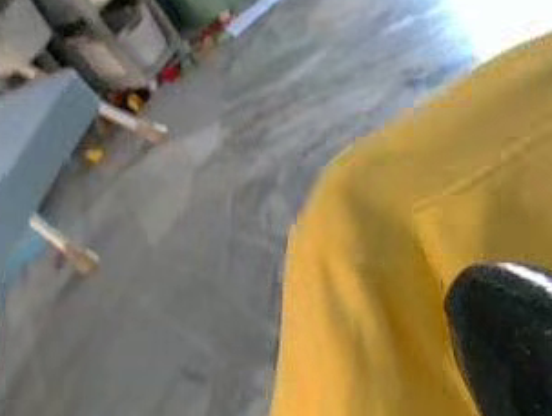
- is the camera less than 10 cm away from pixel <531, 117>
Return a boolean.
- false
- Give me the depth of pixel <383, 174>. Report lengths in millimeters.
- From the viewpoint of this photo, pixel <383, 174> is 256 mm away.
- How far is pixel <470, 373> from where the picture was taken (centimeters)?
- From where the picture was taken, pixel <470, 373> is about 10 cm away.
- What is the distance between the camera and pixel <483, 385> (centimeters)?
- Along the camera's viewing axis, pixel <483, 385> is 10 cm out.
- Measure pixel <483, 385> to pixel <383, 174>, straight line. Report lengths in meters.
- The segment joining pixel <483, 385> and pixel <383, 174> has a length of 0.16 m.
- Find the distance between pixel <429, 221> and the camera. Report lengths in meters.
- Pixel <429, 221> lies at roughly 0.26 m from the camera.
